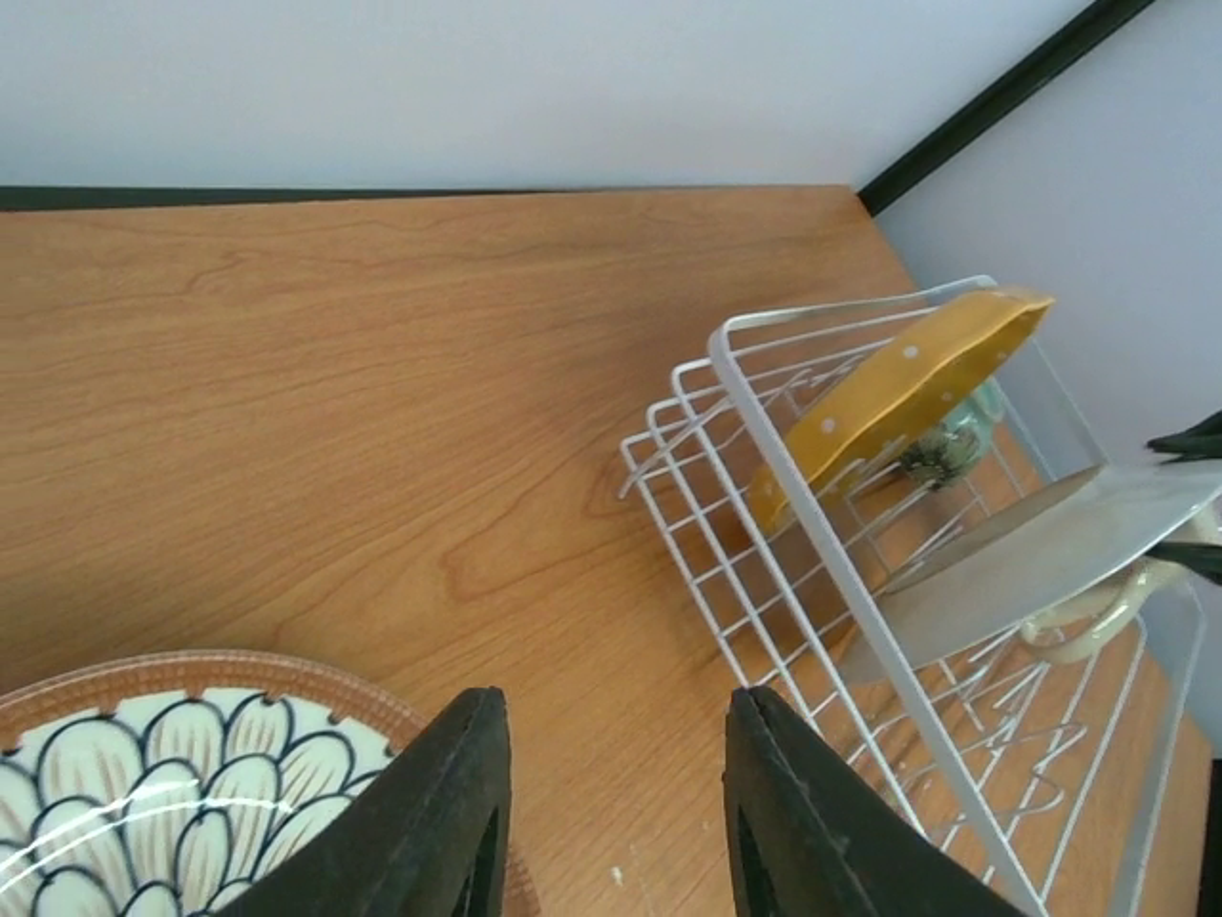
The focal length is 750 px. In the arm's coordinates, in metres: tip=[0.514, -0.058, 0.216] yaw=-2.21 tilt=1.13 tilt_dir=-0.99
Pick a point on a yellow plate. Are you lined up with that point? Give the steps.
Yellow plate: pixel (905, 386)
Where the gripper would land if lowered vertically: (251, 858)
Gap right in the image: about 0.193 m
Gap up in the image: about 0.182 m
Image right, in the arm's axes = (cos(yaw), sin(yaw)) = (cos(-2.21), sin(-2.21)) = (-0.597, -0.803)
Image up, in the arm's axes = (-sin(yaw), cos(yaw)) = (0.803, -0.597)
Move = gap right * image right + gap up * image up = 0.193 * (-0.597, -0.803) + 0.182 * (0.803, -0.597) = (0.031, -0.264) m
Goal = tip + move = (0.514, -0.058) + (0.031, -0.264) = (0.545, -0.322) m
Length of the move = sqrt(0.031^2 + (-0.264)^2) = 0.266 m
Lined up (within 0.02 m)? 0.266 >= 0.02, so no
